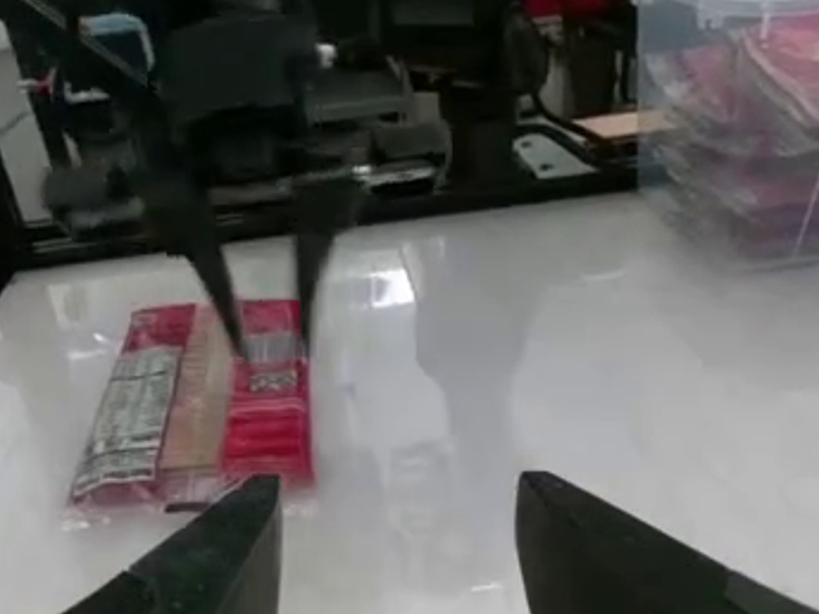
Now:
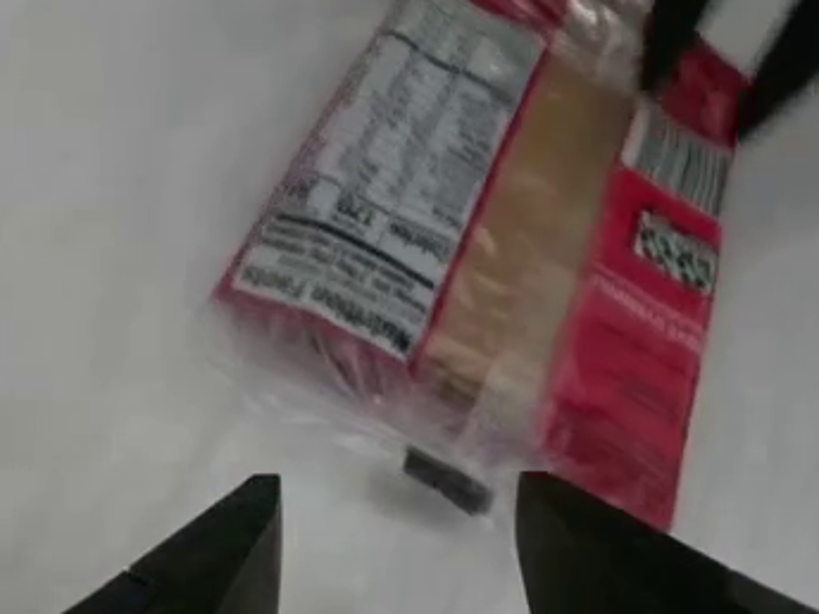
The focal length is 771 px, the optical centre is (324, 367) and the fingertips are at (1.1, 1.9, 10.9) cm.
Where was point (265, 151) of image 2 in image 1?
[75, 450]
